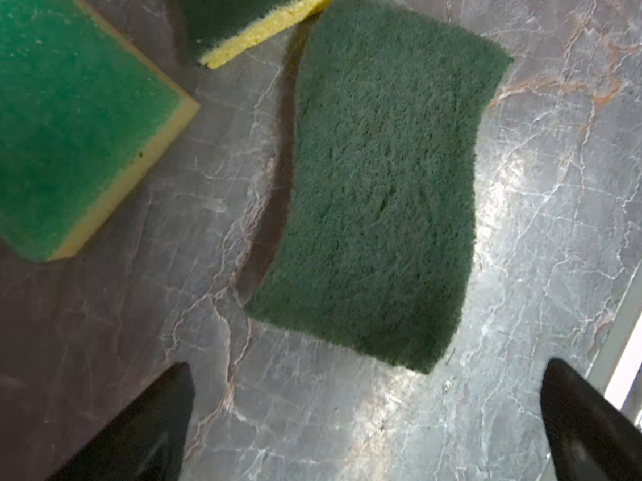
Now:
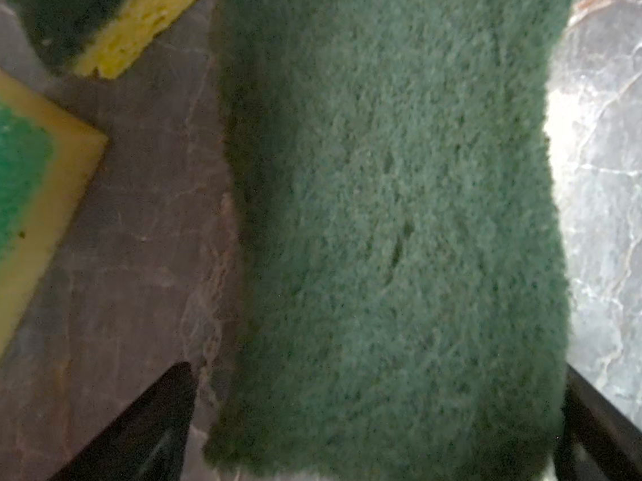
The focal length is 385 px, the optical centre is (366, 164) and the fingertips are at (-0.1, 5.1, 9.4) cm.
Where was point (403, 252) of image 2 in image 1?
[387, 203]
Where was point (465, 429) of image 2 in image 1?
[406, 316]
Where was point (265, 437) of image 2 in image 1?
[286, 303]
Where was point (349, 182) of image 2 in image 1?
[363, 158]
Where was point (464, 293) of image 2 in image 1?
[418, 233]
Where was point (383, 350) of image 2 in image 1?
[367, 260]
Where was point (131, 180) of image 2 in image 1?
[209, 137]
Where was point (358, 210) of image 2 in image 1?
[366, 175]
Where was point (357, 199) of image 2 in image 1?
[366, 168]
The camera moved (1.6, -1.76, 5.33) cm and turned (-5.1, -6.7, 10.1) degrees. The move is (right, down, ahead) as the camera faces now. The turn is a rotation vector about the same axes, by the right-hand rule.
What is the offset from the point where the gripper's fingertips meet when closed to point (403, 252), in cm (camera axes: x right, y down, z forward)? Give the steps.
Same point in image 1: (387, 203)
Lens distortion: small
Without the rotation = (387, 203) rotated by (5.1, 6.7, -10.1) degrees = (436, 161)
Parallax in y = 161 − 252 = -91 px
Pixels from centre = 161 − 164 = -3 px
Depth = (focal length × move down − pixels from centre × move ahead) / parallax = (385 × (-1.76) − (-3) × 5.33) / (-91) = (-677.6 − (-15.99)) / (-91) = -661.61 / (-91) = 7.3 cm
Right of the camera = (x − centre x) × depth / focal length = (403 − 366) × 7.3 / 385 = 0.7 cm
Down from the camera = (y − centre y) × depth / focal length = (252 − 164) × 7.3 / 385 = 1.7 cm
Offset = (right, down, depth) − fingertips = (0.7, 1.7, 7.3) − (-0.1, 5.1, 9.4) = (0.8, -3.4, -2.1) cm
Between the fingers? no
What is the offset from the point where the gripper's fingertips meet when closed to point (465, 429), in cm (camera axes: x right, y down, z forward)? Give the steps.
Same point in image 1: (406, 316)
Lens distortion: small
Without the rotation = (406, 316) rotated by (5.1, 6.7, -10.1) degrees = (473, 268)
Parallax in y = 268 − 429 = -161 px
Pixels from centre = 268 − 164 = 104 px
Depth = (focal length × move down − pixels from centre × move ahead) / parallax = (385 × (-1.76) − 104 × 5.33) / (-161) = (-677.6 − 554.32) / (-161) = -1231.92 / (-161) = 7.7 cm
Right of the camera ≈ 2.0 cm
Down from the camera ≈ 4.9 cm
Offset = (right, down, depth) − fingertips = (2.0, 4.9, 7.7) − (-0.1, 5.1, 9.4) = (2.1, -0.2, -1.7) cm
Between the fingers? maybe
